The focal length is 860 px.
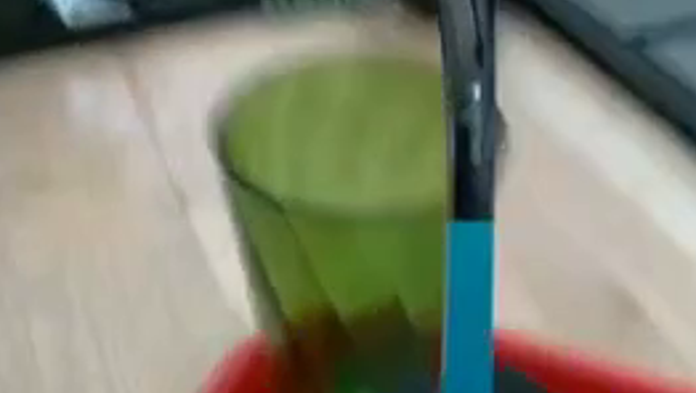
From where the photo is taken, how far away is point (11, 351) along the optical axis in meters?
0.395

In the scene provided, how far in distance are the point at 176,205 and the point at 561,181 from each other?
0.720ft

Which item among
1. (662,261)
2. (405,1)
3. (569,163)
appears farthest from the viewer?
(405,1)

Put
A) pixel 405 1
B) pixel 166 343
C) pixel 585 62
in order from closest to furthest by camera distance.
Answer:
1. pixel 166 343
2. pixel 585 62
3. pixel 405 1

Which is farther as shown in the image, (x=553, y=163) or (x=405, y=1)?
(x=405, y=1)

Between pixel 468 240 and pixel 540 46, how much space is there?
548 mm

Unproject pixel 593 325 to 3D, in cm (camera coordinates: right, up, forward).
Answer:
(11.8, -6.2, 40.7)

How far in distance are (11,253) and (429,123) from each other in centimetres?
26.1

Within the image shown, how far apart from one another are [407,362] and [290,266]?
5.9cm

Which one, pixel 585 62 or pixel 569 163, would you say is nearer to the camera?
pixel 569 163

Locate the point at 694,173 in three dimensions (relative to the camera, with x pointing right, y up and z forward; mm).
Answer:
(204, 13, 500)

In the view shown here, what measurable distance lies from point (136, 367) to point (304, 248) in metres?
0.178

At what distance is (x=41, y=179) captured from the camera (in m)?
0.497

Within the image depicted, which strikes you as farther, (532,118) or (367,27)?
(367,27)

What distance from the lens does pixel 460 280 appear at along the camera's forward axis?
9.3 centimetres

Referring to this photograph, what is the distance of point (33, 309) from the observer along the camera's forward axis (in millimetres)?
416

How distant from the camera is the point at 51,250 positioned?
0.450m

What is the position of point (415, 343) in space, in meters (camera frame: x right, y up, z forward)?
(0.022, -0.049, 0.279)

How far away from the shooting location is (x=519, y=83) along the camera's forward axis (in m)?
0.578

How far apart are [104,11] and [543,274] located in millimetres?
365

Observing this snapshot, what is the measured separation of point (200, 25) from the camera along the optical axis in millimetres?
638

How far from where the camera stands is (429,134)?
296mm

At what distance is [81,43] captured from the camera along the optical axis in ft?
2.011
